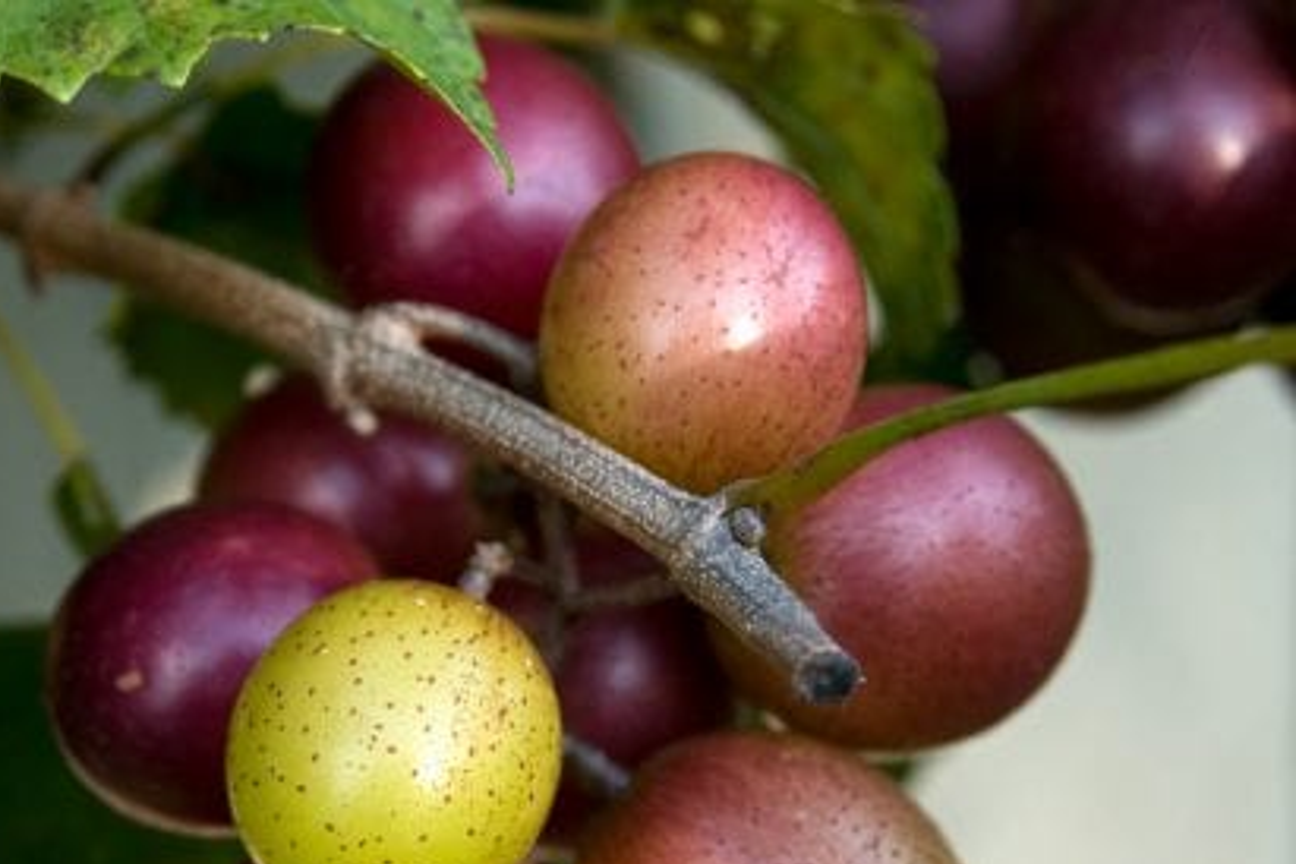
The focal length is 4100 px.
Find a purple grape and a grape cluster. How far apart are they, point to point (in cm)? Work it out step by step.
Purple grape: at (181, 648), depth ~ 26.3 cm
Grape cluster: at (559, 663), depth ~ 26.7 cm
Difference in the image plane ~ 2.5 cm
Depth difference = 26.7 - 26.3 = 0.4 cm
Straight-line distance = sqrt(difference in the image plane**2 + depth difference**2) = sqrt(2.5**2 + 0.4**2) = 2.5 cm
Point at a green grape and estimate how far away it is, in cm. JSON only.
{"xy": [392, 755], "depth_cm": 23.9}
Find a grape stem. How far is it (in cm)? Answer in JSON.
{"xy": [417, 392], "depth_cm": 26.0}
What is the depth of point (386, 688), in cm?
23.8
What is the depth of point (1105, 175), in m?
0.30
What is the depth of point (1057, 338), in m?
0.32
